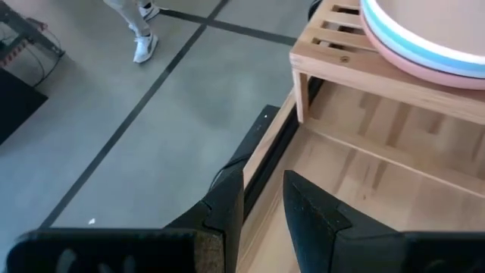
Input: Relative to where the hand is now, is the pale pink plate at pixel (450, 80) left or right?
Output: Confirmed: right.
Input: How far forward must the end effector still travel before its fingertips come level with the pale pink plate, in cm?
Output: Roughly 9.5 cm.
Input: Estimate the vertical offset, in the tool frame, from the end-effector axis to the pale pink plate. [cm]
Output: Target offset 3.4 cm up.
